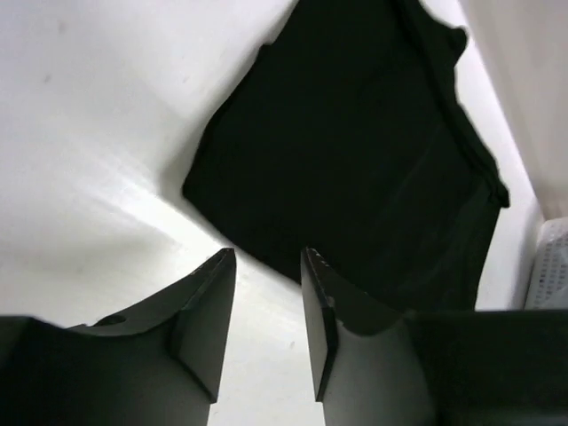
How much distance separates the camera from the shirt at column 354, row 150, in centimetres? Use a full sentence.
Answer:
The estimated depth of the shirt at column 354, row 150 from the camera is 28.1 centimetres.
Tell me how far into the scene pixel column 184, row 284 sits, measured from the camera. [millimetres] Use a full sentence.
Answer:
Pixel column 184, row 284 sits 101 millimetres from the camera.
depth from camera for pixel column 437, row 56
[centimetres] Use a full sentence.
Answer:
The distance from the camera to pixel column 437, row 56 is 33.6 centimetres.
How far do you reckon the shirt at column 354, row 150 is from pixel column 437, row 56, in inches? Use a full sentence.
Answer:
Measured in 3D, the distance from the shirt at column 354, row 150 to pixel column 437, row 56 is 5.9 inches.
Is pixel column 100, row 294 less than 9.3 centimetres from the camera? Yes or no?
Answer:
no
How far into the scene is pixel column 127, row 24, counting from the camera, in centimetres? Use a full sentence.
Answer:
The range from the camera to pixel column 127, row 24 is 16.9 centimetres.
